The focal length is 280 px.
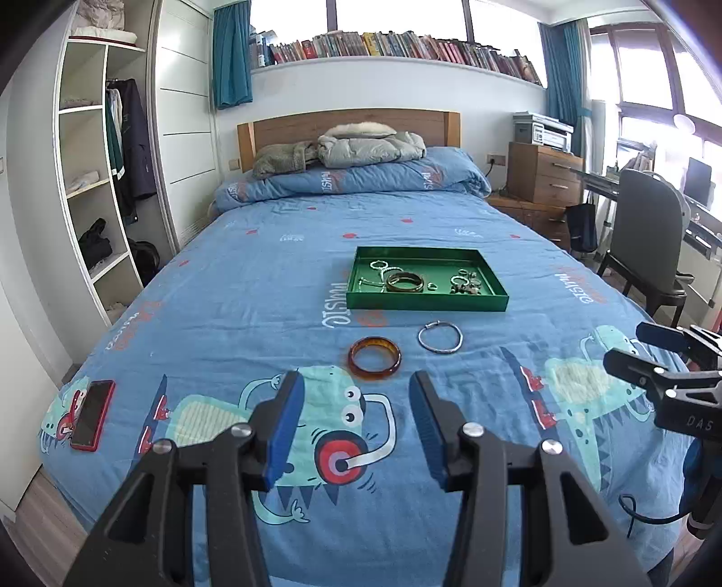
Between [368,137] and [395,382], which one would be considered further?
[368,137]

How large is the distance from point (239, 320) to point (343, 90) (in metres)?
1.824

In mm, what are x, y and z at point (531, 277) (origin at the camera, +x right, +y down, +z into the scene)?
(425, -65, 581)

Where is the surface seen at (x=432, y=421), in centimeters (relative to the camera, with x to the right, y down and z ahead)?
(2.5, 3.9, 8.4)

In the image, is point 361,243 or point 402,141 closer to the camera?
point 361,243

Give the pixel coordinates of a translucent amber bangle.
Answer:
[375,359]

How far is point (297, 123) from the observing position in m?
1.579

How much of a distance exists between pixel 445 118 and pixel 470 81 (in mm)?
430

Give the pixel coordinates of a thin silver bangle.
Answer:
(440, 337)

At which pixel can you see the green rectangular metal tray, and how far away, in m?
(494, 301), 0.460 m

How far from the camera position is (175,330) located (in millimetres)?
479

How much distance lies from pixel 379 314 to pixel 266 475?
16.65 inches

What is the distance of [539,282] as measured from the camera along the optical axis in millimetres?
557

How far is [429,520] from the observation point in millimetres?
210

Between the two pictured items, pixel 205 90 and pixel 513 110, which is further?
pixel 513 110

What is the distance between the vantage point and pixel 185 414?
1.054 ft

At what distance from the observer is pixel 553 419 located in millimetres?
277

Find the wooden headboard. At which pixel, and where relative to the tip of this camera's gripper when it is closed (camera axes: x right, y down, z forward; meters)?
[289,124], offset (-0.468, -1.269, 1.448)

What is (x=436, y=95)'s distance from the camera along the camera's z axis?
151.5cm

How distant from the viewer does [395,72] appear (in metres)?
1.425

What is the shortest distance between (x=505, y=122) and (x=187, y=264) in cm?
228.8
